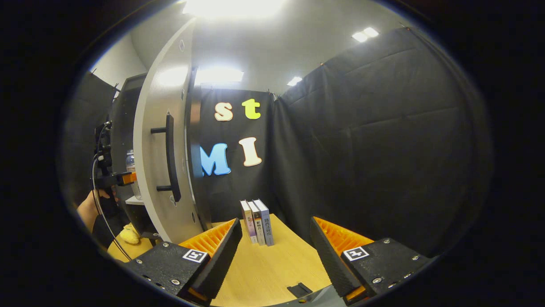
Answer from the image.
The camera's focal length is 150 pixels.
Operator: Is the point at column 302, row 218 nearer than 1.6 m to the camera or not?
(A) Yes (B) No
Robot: (A)
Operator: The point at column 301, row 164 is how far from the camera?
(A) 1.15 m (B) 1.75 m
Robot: (A)
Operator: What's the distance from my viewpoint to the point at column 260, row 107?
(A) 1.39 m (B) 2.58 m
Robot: (A)
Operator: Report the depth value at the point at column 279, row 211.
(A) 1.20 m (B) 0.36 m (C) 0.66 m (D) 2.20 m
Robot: (A)
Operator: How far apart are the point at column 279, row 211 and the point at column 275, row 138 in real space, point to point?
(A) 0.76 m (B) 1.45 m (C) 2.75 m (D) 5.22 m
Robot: (A)
